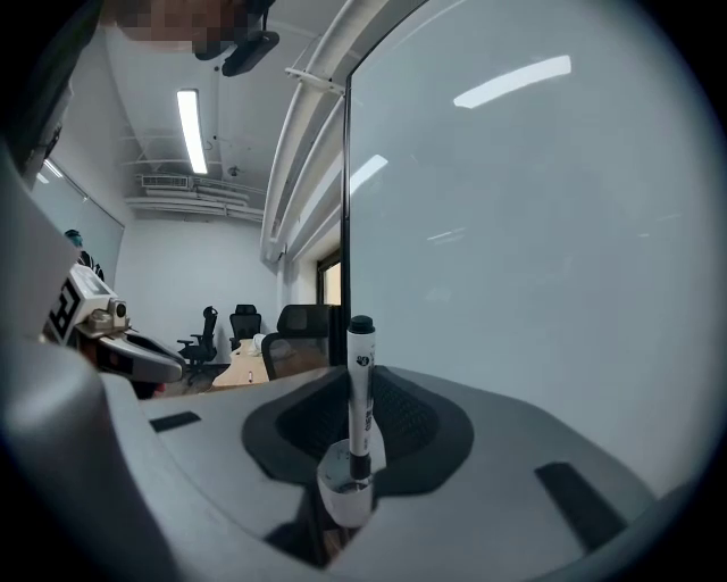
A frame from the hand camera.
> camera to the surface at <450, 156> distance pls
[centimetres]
I'd estimate 10.4 centimetres.
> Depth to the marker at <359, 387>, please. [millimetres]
About 102 millimetres from the camera.
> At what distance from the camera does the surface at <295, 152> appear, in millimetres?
836 millimetres.
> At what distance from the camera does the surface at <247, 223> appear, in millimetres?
Its depth is about 2577 millimetres.
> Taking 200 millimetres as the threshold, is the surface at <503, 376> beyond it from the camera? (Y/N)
N
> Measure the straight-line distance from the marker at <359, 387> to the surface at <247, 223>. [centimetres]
About 341.7 centimetres apart.
